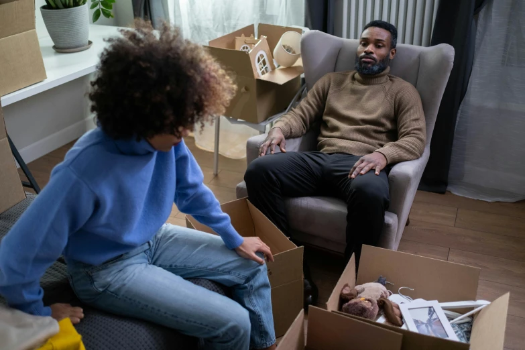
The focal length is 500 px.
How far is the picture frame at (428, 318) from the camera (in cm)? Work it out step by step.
Endpoints: (398, 305), (458, 341)
True span ≈ 21.7 cm
Span in pixels = √((458 − 398)² + (341 − 305)²) = 70 px
Distance = focal length × true span ÷ span in pixels = 500 × 21.7 ÷ 70 = 155.0 cm
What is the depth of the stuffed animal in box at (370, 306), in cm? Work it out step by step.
Endpoints: (340, 293), (399, 307)
True span ≈ 19.2 cm
Span in pixels = √((399 − 340)² + (307 − 293)²) = 61 px
Distance = focal length × true span ÷ span in pixels = 500 × 19.2 ÷ 61 = 157.4 cm
